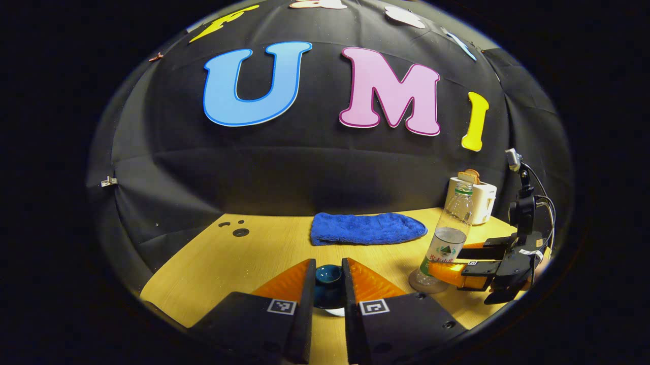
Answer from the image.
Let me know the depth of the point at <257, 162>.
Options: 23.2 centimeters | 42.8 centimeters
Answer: 42.8 centimeters
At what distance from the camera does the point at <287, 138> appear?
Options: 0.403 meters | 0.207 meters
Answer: 0.403 meters
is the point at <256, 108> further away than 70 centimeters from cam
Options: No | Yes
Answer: No
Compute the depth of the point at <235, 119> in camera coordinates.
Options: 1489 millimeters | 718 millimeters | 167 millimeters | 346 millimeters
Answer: 346 millimeters
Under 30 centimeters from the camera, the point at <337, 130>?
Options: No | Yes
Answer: No
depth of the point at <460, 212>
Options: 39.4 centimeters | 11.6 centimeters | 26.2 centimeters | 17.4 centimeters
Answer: 17.4 centimeters
